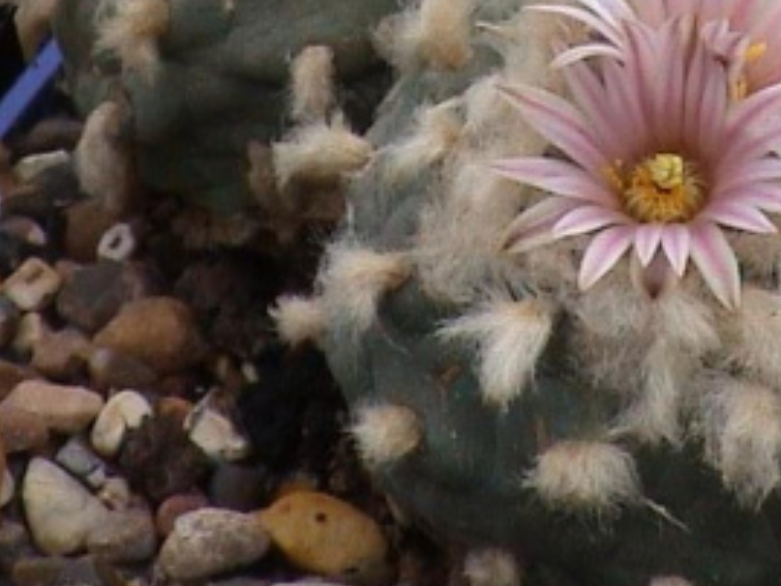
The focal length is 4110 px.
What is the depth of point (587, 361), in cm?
35.5
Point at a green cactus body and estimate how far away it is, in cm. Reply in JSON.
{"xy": [683, 445], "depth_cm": 35.4}
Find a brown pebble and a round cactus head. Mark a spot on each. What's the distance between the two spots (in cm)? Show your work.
Brown pebble: pixel (329, 538), depth: about 39.5 cm
Round cactus head: pixel (686, 265), depth: about 35.4 cm
Gap across the image: about 4.4 cm
Depth gap = 39.5 - 35.4 = 4.1 cm
Straight-line distance = sqrt(gap across the image^2 + depth gap^2) = sqrt(4.4^2 + 4.1^2) = 6.0 cm
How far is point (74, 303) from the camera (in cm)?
42.8
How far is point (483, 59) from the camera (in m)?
0.381
